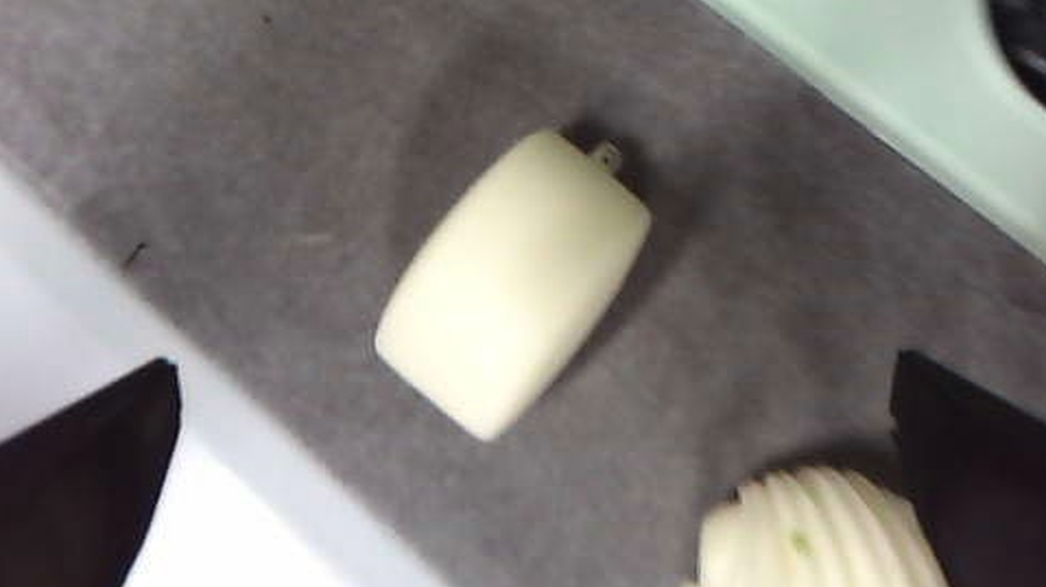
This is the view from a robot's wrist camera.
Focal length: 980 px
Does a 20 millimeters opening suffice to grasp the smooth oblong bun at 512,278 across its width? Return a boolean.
False
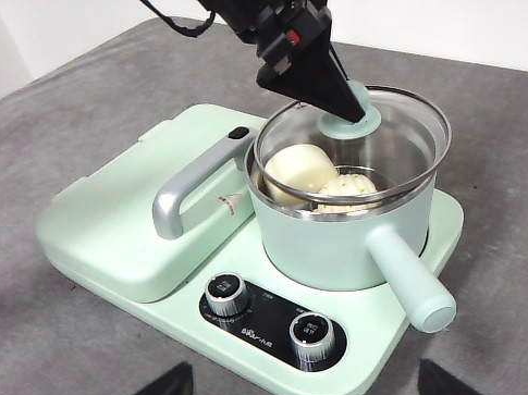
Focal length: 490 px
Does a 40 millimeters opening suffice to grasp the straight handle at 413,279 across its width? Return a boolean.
True
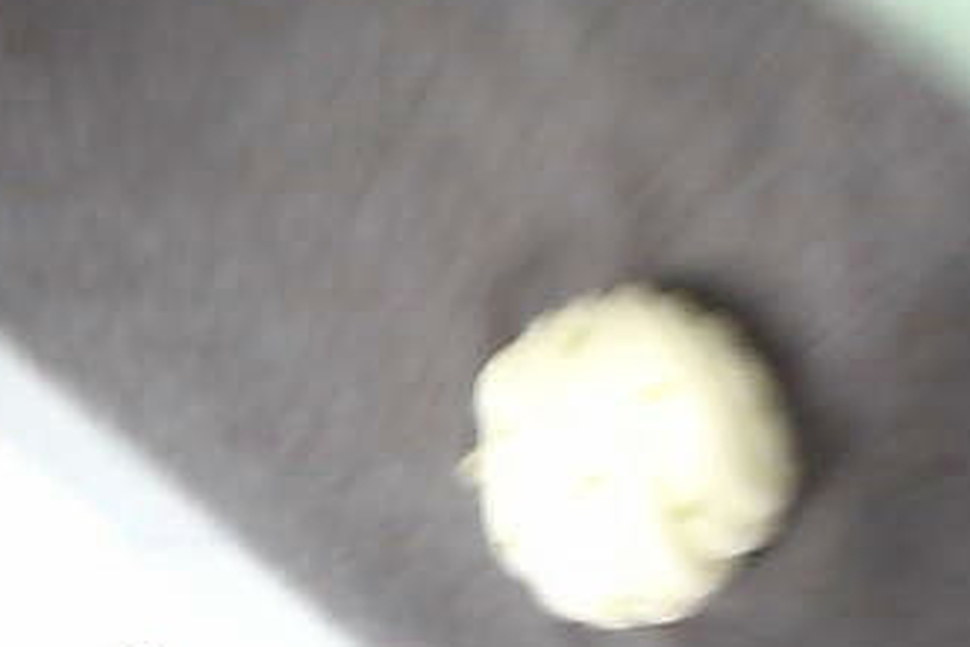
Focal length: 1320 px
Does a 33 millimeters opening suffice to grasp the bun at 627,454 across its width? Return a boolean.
False
